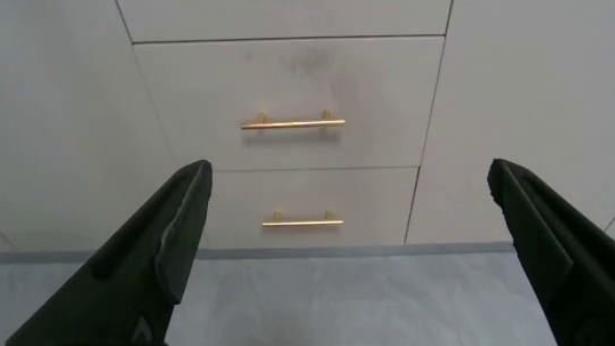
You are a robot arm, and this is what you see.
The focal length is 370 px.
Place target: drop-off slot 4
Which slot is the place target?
The place target is slot 4.
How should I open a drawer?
Grip the handle and pull gently straight out.
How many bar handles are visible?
There are two bar handles visible.
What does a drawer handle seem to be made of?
It seems to be made of brass-coloured metal.
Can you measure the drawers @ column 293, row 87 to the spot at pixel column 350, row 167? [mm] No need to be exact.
187 millimeters.
